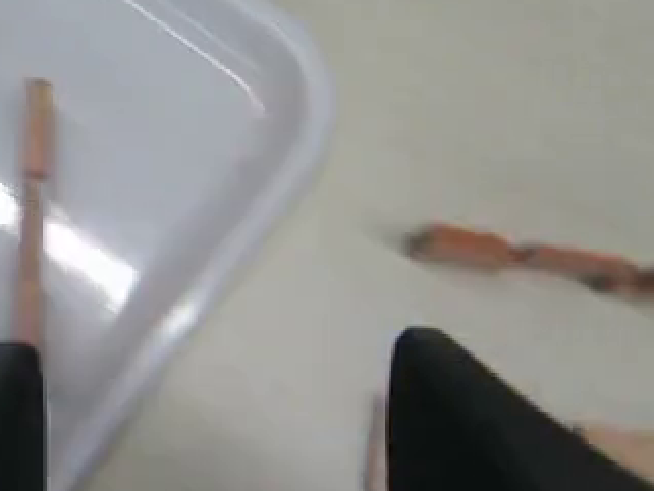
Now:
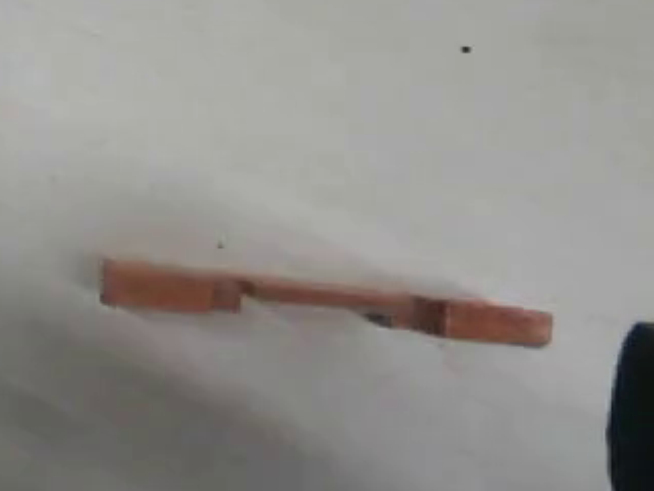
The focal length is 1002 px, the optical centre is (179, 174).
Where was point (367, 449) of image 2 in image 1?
[593, 378]
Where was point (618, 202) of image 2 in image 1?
out of view
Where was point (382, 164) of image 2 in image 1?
[605, 184]
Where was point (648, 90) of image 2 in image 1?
out of view
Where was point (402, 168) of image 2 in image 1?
[619, 189]
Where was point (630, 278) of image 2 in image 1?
out of view
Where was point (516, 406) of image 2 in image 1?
out of view
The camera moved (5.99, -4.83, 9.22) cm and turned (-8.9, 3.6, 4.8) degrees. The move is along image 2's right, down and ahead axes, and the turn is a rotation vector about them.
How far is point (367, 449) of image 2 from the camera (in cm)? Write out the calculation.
Match in image 1: (593, 378)
Lens distortion: small
With the camera's turn undone = (593, 378) rotated by (8.9, -3.6, -4.8) degrees = (523, 186)
Disparity in y = 186 - 449 = -263 px
Pixels from centre = 186 - 174 = 12 px
Depth = (focal length * move down - pixels from centre * move ahead) / disparity = (1002 * (-4.83) - 12 * 9.22) / (-263) = (-4839.66 - 110.64) / (-263) = -4950.3 / (-263) = 18.8 cm
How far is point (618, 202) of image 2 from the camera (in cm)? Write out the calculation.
Match in image 1: out of view, so can't triangulate
Depth: about 19.7 cm
